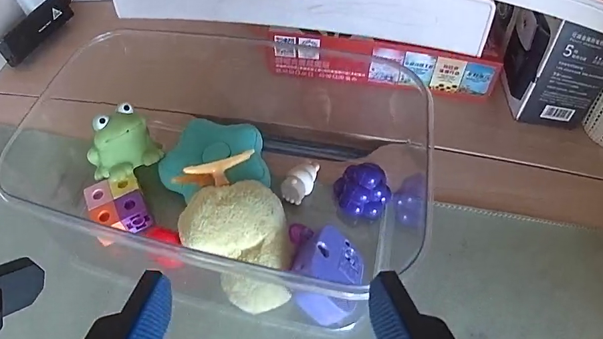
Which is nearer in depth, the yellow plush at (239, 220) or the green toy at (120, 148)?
The yellow plush
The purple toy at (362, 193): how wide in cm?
~3.7 cm
